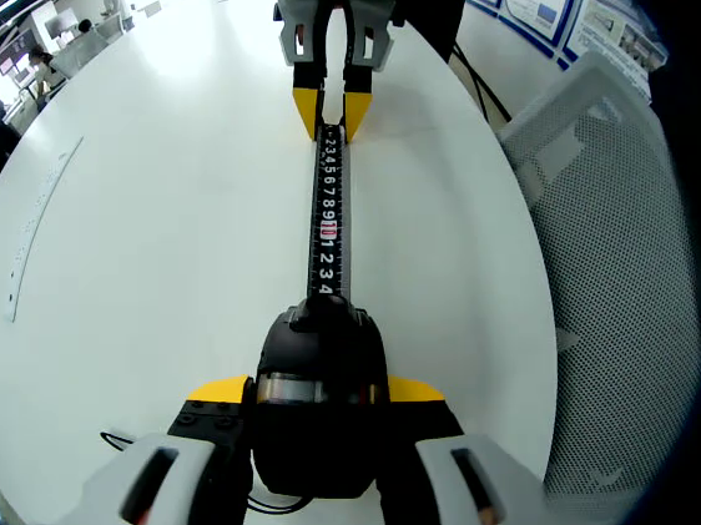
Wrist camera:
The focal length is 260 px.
range to the black tape measure at x=319, y=354	7.6 centimeters.
range to the surface at x=186, y=240	16.5 centimeters.
range to the surface at x=217, y=281	15.7 centimeters.
